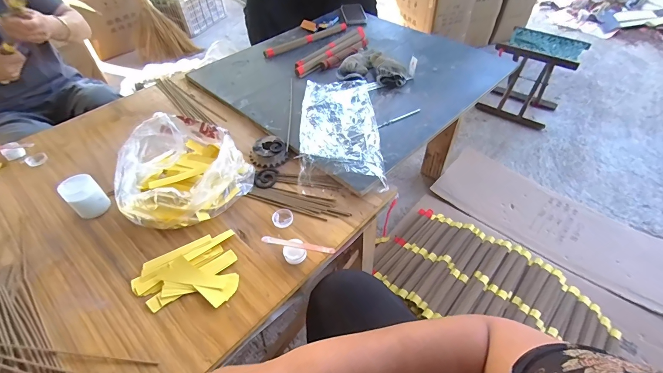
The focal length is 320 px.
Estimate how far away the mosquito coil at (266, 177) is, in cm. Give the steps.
Opposite edges: (254, 178), (277, 178)
Real span ≈ 4.7 cm
Span in the image = 277 - 254 = 23 px
Depth = focal length × real span / span in the image = 320 × 4.7 / 23 = 65.4 cm
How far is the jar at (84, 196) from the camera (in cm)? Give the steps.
Opposite edges: (68, 177), (101, 215)
Real span ≈ 9.2 cm
Span in the image = √((101 - 68)² + (215 - 177)²) = 50 px
Depth = focal length × real span / span in the image = 320 × 9.2 / 50 = 58.9 cm
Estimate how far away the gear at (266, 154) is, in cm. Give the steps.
Opposite edges: (250, 152), (288, 152)
Real span ≈ 8.2 cm
Span in the image = 288 - 250 = 38 px
Depth = focal length × real span / span in the image = 320 × 8.2 / 38 = 69.1 cm
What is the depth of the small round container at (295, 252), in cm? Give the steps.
Opposite edges: (294, 238), (294, 264)
Real span ≈ 4.3 cm
Span in the image = 264 - 238 = 26 px
Depth = focal length × real span / span in the image = 320 × 4.3 / 26 = 52.9 cm
